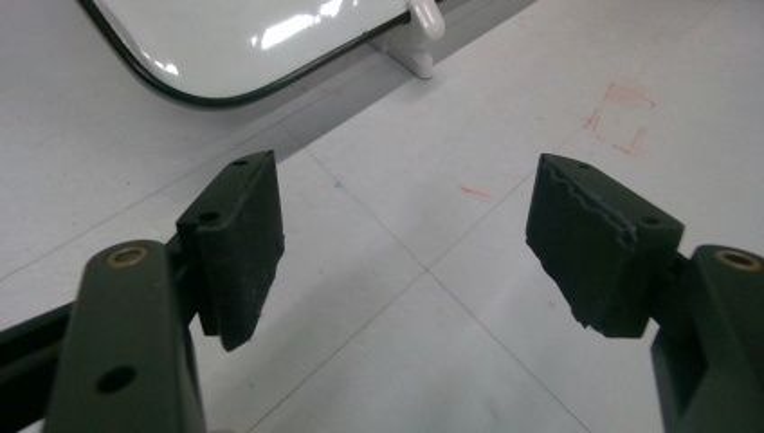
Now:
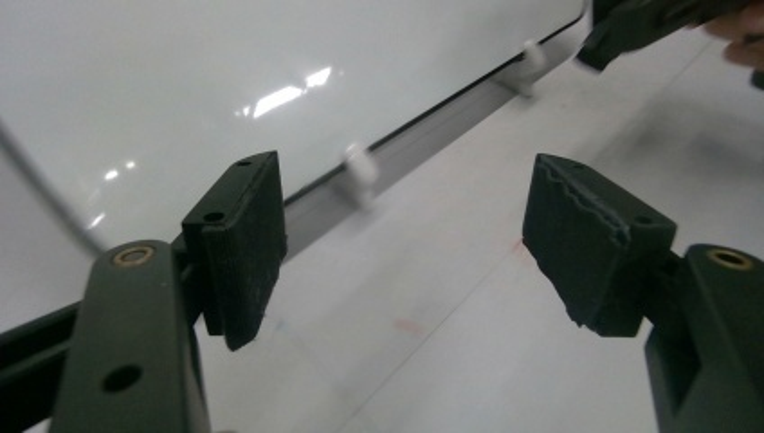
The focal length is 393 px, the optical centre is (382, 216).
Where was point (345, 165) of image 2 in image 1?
[409, 14]
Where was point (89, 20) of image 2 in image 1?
out of view
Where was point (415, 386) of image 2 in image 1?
[484, 251]
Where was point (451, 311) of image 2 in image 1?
[520, 182]
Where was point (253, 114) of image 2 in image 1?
out of view
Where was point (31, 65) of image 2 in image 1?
out of view
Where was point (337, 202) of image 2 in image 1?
[393, 66]
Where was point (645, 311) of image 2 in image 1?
on the gripper
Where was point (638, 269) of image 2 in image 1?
on the gripper
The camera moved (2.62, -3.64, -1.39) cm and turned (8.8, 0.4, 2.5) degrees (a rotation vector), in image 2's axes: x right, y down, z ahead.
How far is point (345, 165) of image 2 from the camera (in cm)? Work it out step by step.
Same point in image 1: (409, 14)
Lens distortion: small
Corrected for the turn = (409, 14) rotated by (-8.8, -0.4, -2.5) degrees = (398, 84)
Disparity in y = 84 - 165 = -81 px
Pixels from centre = 84 - 216 = -132 px
Depth = (focal length * move down - pixels from centre * move ahead) / disparity = (393 * (-3.64) - (-132) * (-1.39)) / (-81) = (-1430.52 - 183.48) / (-81) = -1614 / (-81) = 19.9 cm
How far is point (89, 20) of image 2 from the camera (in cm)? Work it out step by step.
Same point in image 1: out of view, so can't triangulate
Estimated depth: about 14.7 cm
